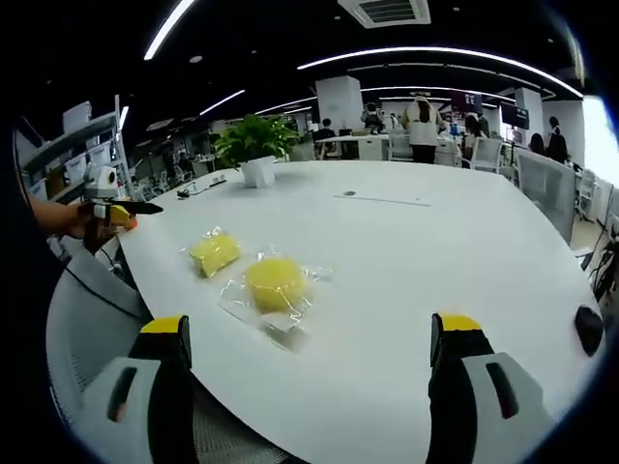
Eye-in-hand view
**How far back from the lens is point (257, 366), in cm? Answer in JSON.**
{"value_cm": 18.2}

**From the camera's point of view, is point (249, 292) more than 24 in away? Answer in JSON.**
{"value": false}

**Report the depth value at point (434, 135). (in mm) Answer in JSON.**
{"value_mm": 1987}

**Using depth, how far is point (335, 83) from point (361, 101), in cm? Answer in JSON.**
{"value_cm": 87.3}

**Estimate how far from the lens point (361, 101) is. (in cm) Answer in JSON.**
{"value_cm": 469.8}

